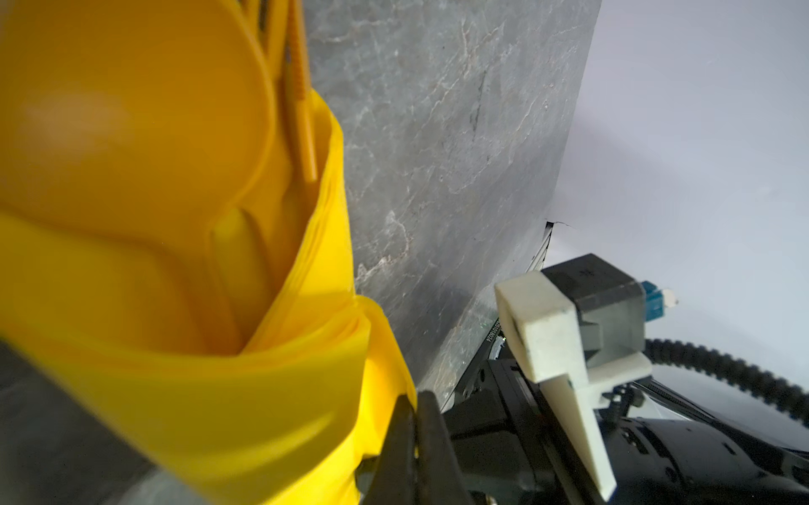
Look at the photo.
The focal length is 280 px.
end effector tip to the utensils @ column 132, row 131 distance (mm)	96
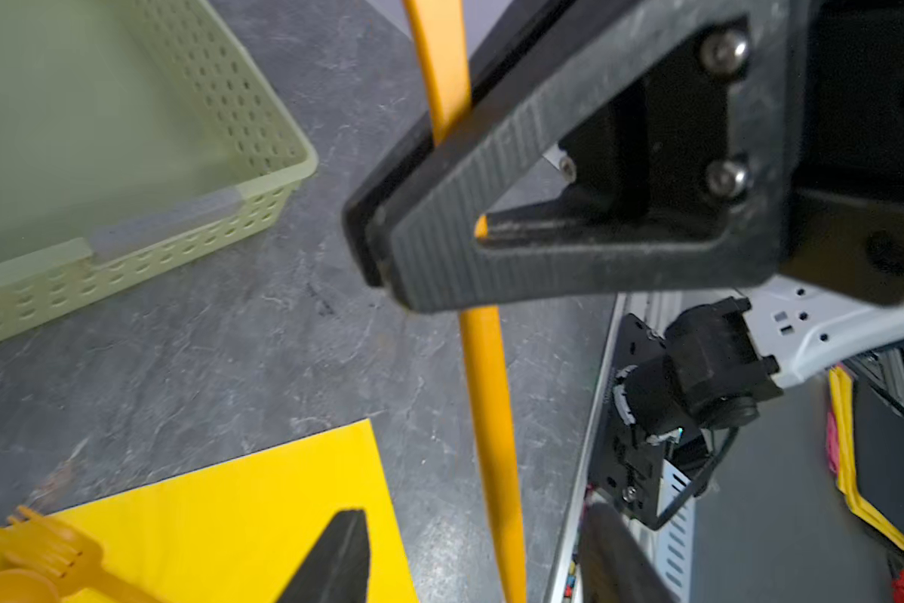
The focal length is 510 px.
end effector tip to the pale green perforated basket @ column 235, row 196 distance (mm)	263
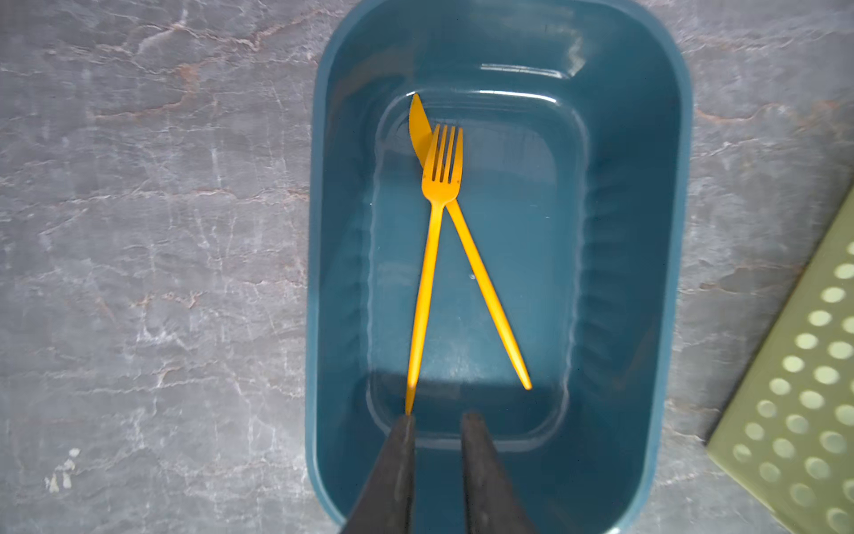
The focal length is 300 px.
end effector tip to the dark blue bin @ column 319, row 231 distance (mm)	90
